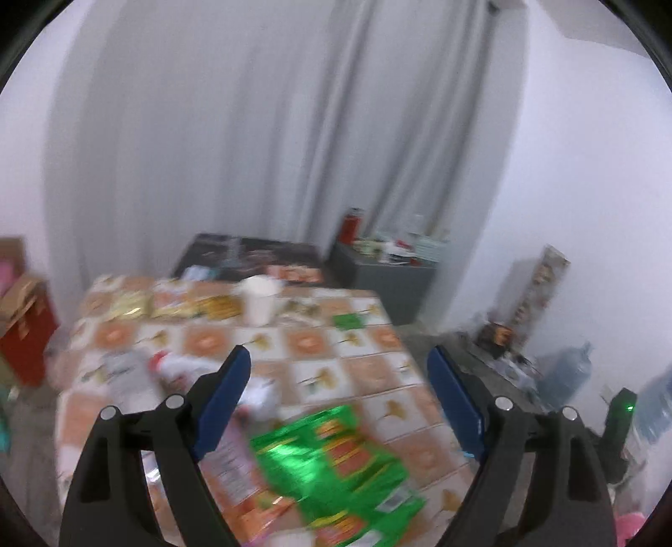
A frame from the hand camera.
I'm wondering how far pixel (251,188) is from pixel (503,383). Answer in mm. My estimate is 1791mm.
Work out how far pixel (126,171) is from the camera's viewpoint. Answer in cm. 87.0cm from the camera.
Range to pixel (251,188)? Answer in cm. Depth: 115.6cm.
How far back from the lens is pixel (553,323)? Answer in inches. About 49.0in.
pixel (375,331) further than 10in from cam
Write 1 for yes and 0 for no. 1
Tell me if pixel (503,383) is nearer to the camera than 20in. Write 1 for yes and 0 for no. 0
